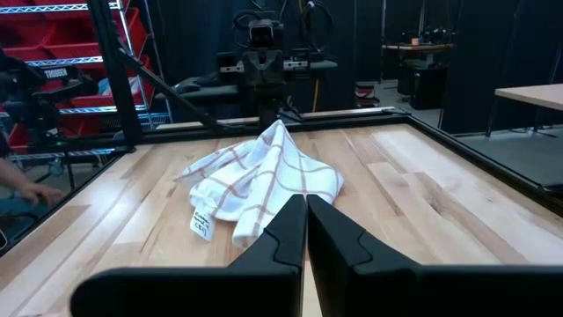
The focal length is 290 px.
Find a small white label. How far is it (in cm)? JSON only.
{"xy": [201, 224], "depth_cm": 38.8}
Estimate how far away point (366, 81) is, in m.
4.309
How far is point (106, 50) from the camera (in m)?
0.661
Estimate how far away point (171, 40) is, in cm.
232.9
